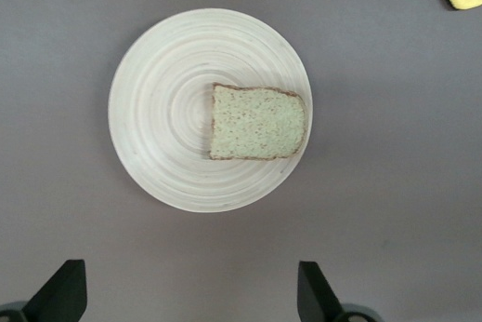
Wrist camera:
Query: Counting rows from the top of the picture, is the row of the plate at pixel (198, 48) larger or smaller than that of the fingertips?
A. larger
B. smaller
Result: B.
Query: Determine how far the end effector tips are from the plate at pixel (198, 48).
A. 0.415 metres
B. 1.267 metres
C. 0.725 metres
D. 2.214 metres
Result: A.
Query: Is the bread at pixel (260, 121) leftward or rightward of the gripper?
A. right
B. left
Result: A.
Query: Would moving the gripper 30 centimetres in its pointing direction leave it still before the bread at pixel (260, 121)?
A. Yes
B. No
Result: A.
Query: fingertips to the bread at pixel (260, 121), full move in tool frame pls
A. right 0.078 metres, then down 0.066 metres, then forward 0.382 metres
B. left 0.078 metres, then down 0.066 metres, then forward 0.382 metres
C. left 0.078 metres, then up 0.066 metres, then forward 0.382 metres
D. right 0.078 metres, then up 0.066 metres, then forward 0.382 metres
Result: D.
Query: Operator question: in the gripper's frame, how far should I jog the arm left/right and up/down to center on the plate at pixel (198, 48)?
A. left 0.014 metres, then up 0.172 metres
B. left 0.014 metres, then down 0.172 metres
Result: A.
